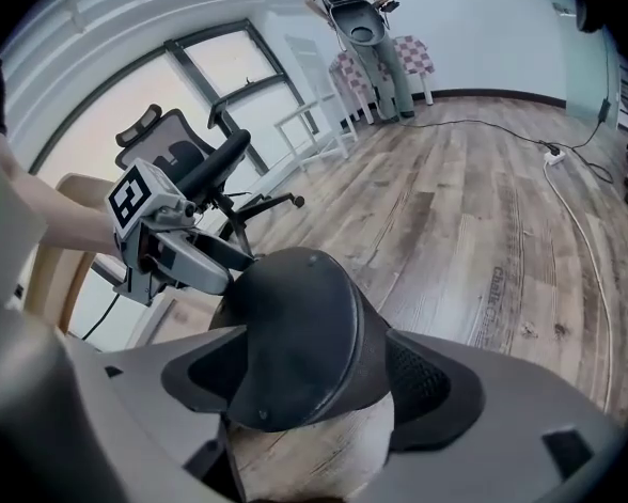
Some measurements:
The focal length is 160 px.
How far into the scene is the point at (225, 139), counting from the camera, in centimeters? 119.4 centimeters
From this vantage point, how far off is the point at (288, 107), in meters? 1.461 meters
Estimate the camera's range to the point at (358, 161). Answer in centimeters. 90.7 centimeters
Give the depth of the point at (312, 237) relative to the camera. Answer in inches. 25.5 inches
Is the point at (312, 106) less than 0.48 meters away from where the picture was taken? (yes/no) no
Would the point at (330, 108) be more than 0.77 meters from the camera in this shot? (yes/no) yes
